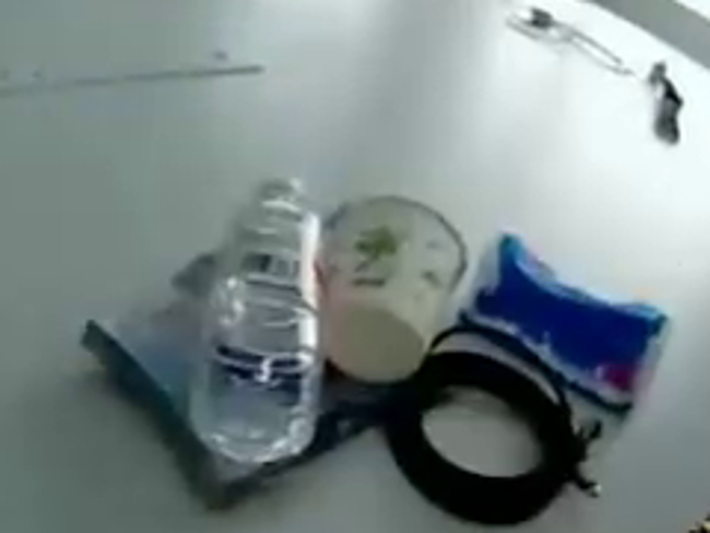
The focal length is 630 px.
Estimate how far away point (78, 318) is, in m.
0.322
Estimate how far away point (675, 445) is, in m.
0.346
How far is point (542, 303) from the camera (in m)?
0.388
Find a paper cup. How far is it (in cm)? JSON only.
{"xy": [394, 259], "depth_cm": 30.9}
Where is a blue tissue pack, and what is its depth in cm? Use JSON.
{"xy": [599, 344], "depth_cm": 37.8}
